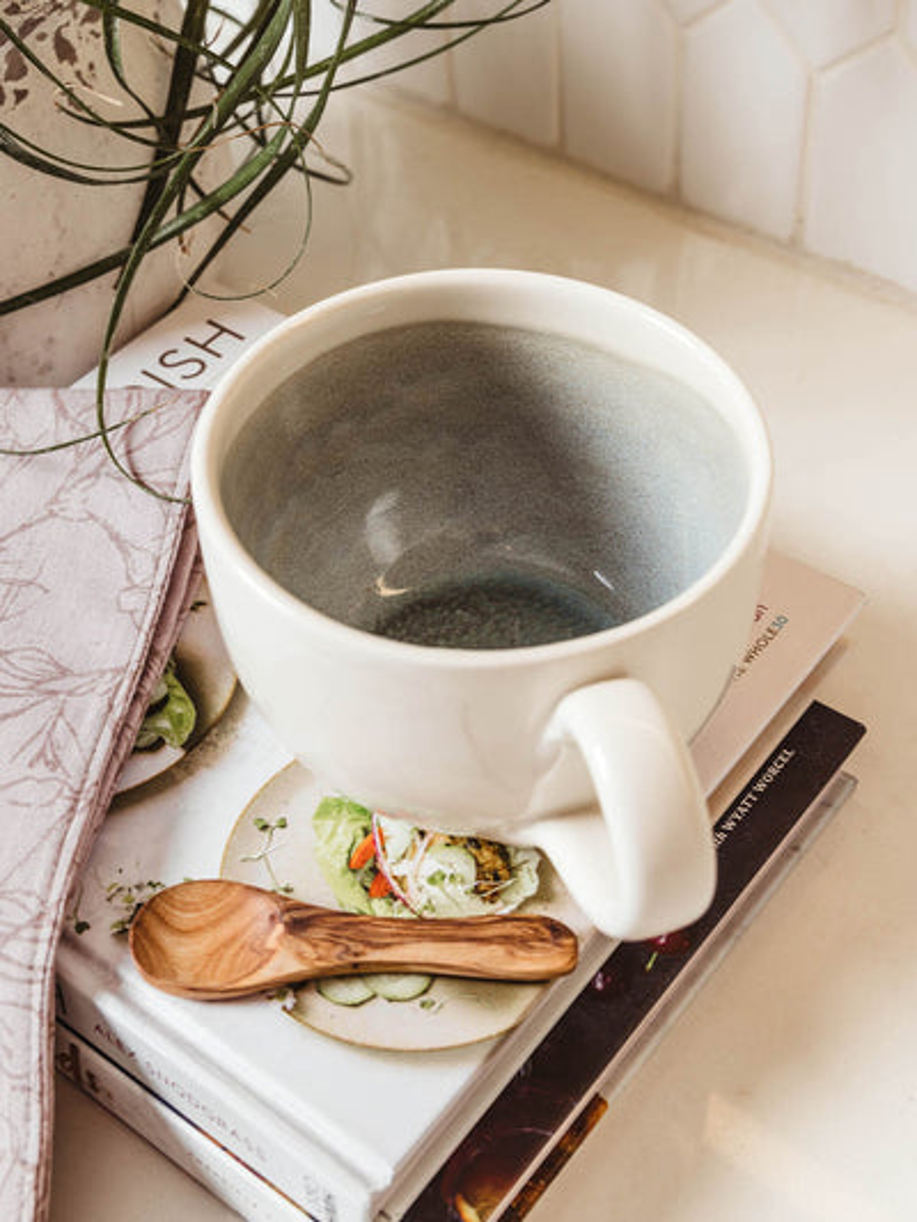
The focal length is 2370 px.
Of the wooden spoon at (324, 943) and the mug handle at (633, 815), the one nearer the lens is the mug handle.
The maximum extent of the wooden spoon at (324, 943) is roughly 9.2cm.
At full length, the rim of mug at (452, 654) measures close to 11.0cm.
